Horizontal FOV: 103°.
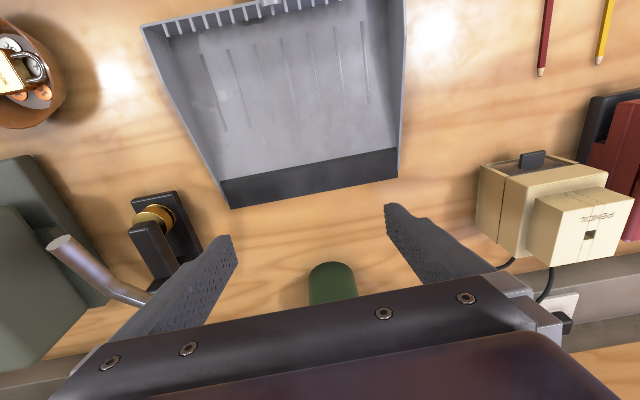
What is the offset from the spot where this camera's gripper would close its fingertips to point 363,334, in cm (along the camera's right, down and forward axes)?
(1.8, 0.6, -12.5)

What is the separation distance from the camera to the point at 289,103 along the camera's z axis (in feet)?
1.007

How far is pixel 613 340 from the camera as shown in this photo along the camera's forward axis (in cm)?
41.7

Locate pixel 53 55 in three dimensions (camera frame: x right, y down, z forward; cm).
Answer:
(-28.9, -15.7, 27.6)

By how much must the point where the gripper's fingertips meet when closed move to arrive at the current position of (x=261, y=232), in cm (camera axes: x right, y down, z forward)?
(-8.0, 2.4, 20.0)

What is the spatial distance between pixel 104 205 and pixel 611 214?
59.9 cm

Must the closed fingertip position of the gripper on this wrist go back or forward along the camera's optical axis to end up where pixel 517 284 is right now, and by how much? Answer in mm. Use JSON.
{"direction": "back", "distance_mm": 106}

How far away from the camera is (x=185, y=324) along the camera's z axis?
113 millimetres

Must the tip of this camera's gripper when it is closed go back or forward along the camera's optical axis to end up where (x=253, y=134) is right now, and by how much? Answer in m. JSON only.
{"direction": "forward", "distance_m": 0.136}

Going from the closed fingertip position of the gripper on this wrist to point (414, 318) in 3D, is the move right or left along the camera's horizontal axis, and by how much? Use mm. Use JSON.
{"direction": "right", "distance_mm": 30}

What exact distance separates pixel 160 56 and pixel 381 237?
35.7 cm

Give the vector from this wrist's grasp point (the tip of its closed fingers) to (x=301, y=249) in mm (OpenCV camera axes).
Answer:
(-21, 53, 217)

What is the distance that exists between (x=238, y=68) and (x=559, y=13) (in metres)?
0.368

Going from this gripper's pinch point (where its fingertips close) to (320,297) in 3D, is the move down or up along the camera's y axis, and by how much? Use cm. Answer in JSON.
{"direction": "down", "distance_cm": 11.0}

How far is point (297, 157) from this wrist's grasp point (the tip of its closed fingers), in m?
0.172

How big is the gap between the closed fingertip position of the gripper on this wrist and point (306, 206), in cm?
18.7

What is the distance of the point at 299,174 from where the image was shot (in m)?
0.343

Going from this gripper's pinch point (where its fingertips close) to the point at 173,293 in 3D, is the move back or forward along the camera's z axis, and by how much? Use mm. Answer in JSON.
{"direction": "back", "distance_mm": 69}

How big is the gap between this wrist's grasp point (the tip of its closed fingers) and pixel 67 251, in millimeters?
204

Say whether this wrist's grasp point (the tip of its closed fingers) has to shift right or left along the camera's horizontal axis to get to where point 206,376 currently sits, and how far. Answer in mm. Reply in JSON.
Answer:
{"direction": "left", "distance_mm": 17}
